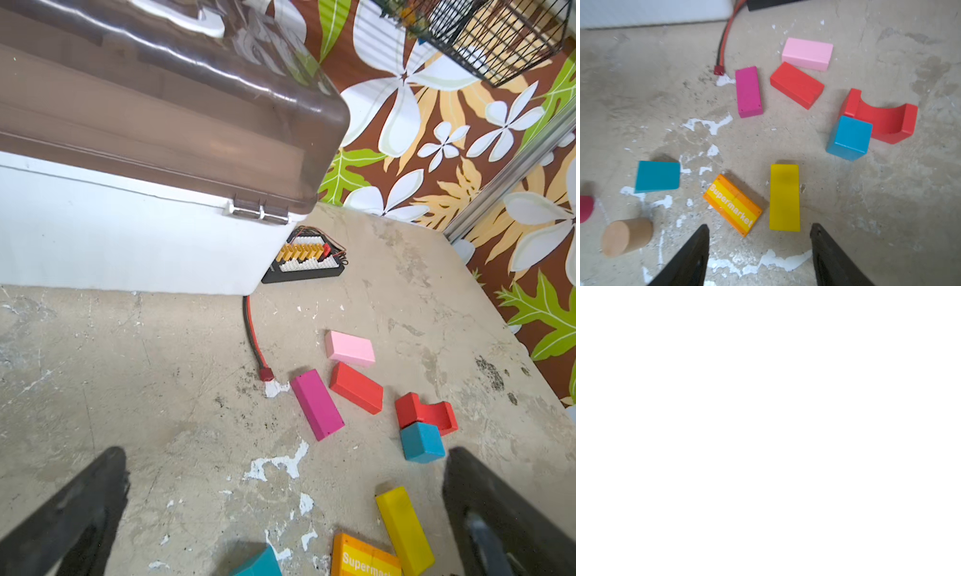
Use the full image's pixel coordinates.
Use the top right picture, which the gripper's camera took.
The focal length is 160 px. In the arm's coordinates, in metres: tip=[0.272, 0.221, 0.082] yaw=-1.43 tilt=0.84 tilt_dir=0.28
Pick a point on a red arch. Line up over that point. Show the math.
Red arch: pixel (882, 121)
Spot straight below the gripper: (767, 224)
Error right in the image ~ 0.122 m
Error up in the image ~ 0.092 m
Image right, in the arm's axes = (cos(yaw), sin(yaw)) = (cos(-1.43), sin(-1.43)) = (0.140, -0.990)
Image up, in the arm's axes = (-sin(yaw), cos(yaw)) = (0.990, 0.140)
Move = error right * image right + error up * image up = 0.122 * (0.140, -0.990) + 0.092 * (0.990, 0.140) = (0.108, -0.108) m
New position = tip + move = (0.272, 0.221) + (0.108, -0.108) = (0.380, 0.113) m
Length of the move = sqrt(0.108**2 + (-0.108)**2) = 0.153 m
Lined up before the move (within 0.02 m)? 0.153 >= 0.02, so no
